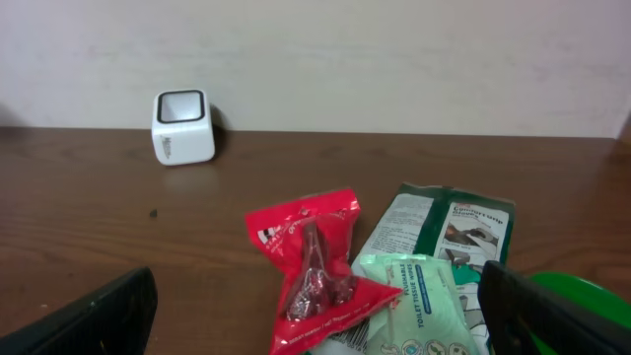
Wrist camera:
the white barcode scanner, width
(Unit: cm) A rough figure will do. Leave out the unit.
Answer:
9
I want to know how far the red snack packet is from the camera. (Unit: cm) A rough figure will do. Leave out the unit.
Answer:
25
What is the direct line distance between the dark green pouch located at (x=449, y=227) and the pale green wipes pack located at (x=419, y=302), in cm? A rough figure will do. Leave out the unit.
Answer:
12
Distance between the red snack packet located at (x=315, y=261) and the white barcode scanner located at (x=182, y=125) please
(Unit: cm) A rough figure will do. Leave out the unit.
Answer:
33
